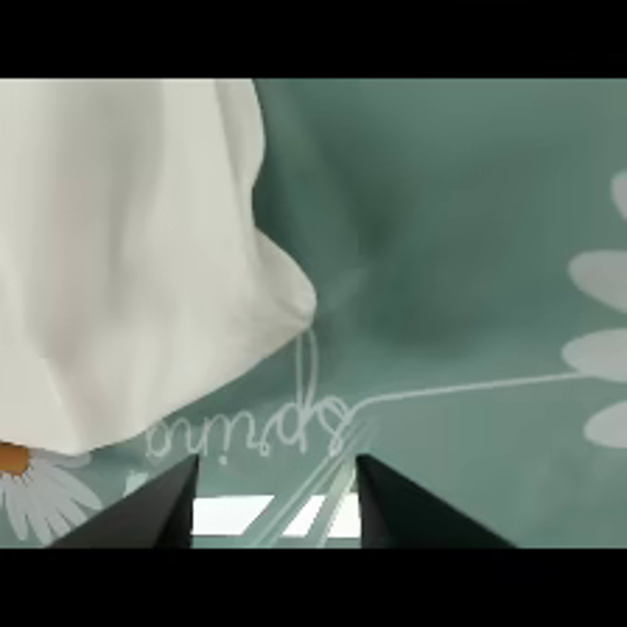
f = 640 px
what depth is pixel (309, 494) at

0.236 meters.

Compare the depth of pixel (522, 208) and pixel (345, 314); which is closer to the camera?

Pixel (522, 208).

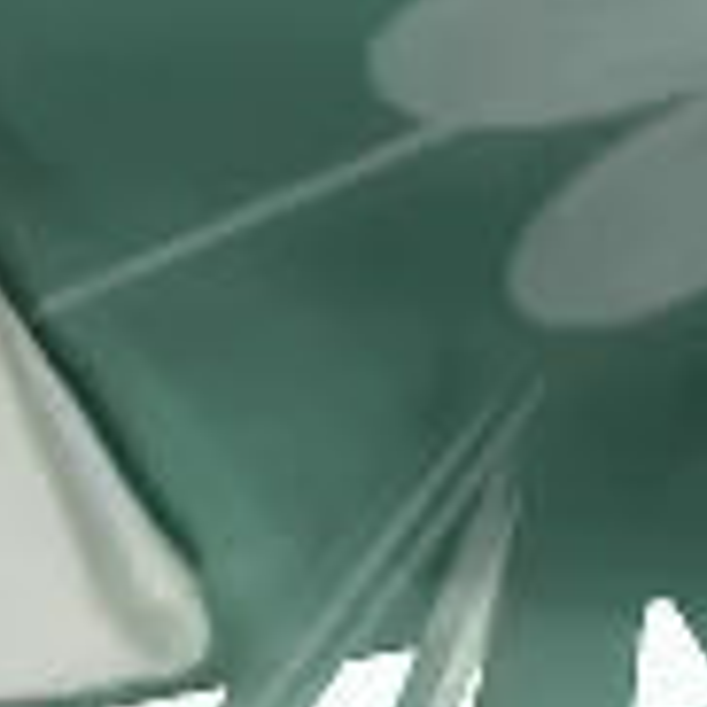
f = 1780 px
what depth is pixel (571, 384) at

0.171 meters.

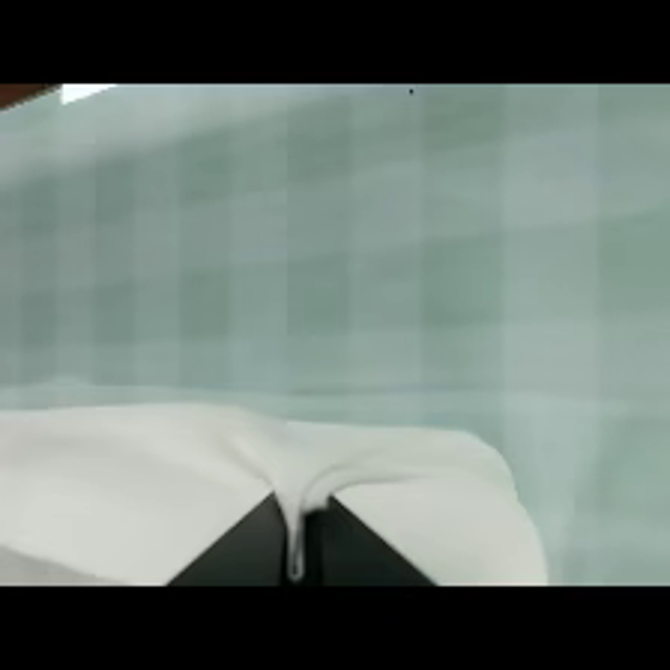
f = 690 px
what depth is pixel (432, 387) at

0.334 meters.

